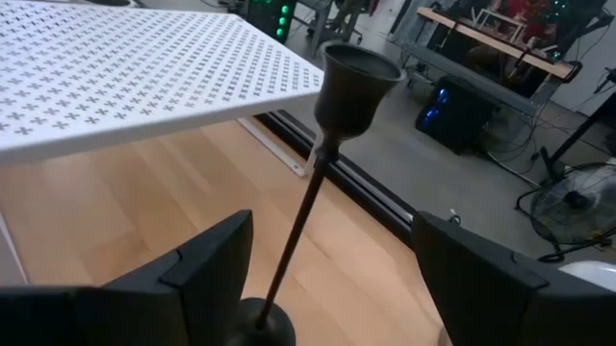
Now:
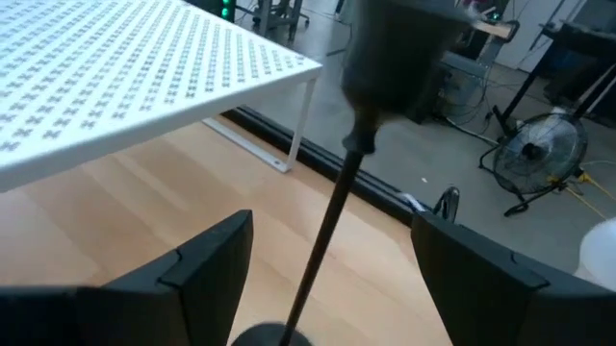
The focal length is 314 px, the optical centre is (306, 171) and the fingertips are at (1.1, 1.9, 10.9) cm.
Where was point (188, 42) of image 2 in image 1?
[234, 54]
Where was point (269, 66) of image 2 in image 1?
[297, 82]
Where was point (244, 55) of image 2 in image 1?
[279, 70]
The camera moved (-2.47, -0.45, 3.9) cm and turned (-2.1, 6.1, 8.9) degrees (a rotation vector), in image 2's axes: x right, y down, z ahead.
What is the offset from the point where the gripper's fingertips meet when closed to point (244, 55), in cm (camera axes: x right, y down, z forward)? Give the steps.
Same point in image 1: (279, 70)
Lens distortion: small
Corrected for the turn = (279, 70) rotated by (2.1, -6.1, -8.9) degrees = (228, 63)
Disparity in x = 228 − 244 = -16 px
Pixels from centre = 228 − 306 = -78 px
Depth = (focal length × move right − pixels from centre × move ahead) ÷ disparity = (314 × (-2.47) − (-78) × 3.9) ÷ (-16) = (-775.58 − (-304.2)) ÷ (-16) = -471.38 ÷ (-16) = 29.5 cm
Right of the camera = (x − centre x) × depth ÷ focal length = (244 − 306) × 29.5 ÷ 314 = -5.8 cm
Down from the camera = (y − centre y) × depth ÷ focal length = (55 − 171) × 29.5 ÷ 314 = -10.9 cm
From the fingertips = (right, down, depth) − fingertips = (-5.8, -10.9, 29.5) − (1.1, 1.9, 10.9) = (-6.9, -12.8, 18.6) cm
Between the fingers? no
